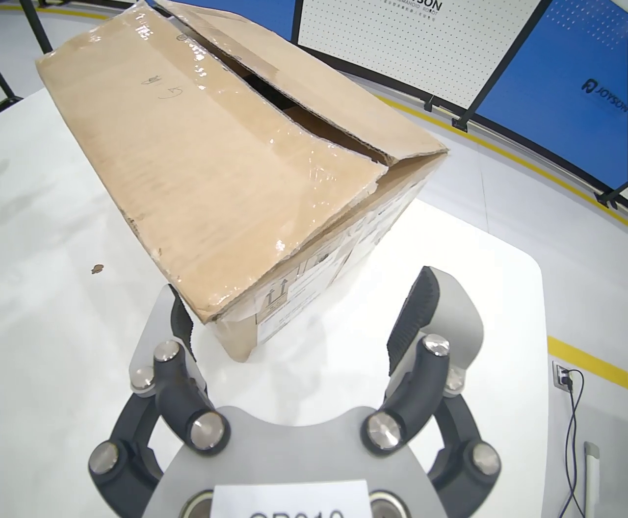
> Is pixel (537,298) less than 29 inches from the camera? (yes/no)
yes
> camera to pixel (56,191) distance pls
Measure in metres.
Looks like 0.311 metres.
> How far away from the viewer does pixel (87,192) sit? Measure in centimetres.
Around 31.8 centimetres.
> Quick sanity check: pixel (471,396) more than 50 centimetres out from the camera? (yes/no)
no
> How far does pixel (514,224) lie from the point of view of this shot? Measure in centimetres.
Its depth is about 140.6 centimetres.
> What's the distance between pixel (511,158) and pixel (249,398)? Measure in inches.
~99.2 inches
